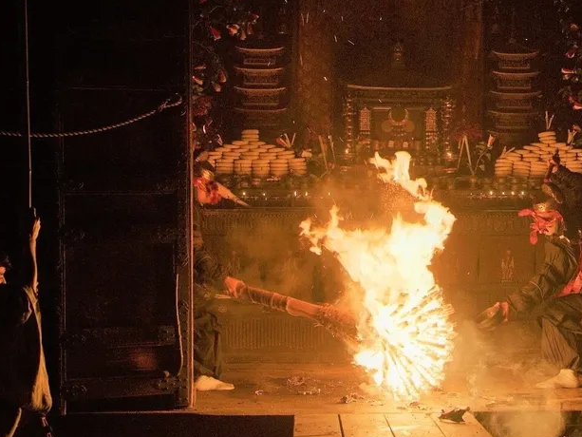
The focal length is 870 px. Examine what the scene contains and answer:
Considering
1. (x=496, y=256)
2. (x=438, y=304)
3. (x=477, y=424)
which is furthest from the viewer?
(x=496, y=256)

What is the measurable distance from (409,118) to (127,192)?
6381 millimetres

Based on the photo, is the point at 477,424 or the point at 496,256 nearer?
the point at 477,424

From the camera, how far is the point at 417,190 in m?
12.1

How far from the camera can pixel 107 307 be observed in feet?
24.8

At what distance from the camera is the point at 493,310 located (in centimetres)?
981

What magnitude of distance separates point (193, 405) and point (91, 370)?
94 centimetres

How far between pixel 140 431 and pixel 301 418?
1.35 m

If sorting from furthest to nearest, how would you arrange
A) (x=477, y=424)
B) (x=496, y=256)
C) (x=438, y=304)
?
1. (x=496, y=256)
2. (x=438, y=304)
3. (x=477, y=424)

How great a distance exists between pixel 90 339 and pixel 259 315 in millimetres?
4354

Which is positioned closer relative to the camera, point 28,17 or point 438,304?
point 28,17

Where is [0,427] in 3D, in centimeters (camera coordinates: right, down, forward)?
(-184, 134, 573)

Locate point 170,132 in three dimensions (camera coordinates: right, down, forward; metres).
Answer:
(-1.01, -0.73, 7.56)

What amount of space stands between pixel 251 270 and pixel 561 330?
447 centimetres

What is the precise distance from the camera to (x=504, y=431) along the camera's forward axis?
7.73 metres

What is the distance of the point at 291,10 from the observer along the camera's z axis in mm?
13060

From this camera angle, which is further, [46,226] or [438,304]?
[438,304]

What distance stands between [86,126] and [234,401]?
313 centimetres

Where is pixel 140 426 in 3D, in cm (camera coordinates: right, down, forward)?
(-126, 176, 748)

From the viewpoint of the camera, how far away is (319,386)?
31.5 feet

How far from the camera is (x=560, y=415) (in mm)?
7799

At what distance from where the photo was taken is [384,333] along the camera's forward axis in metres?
9.13

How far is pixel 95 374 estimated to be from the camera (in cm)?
748
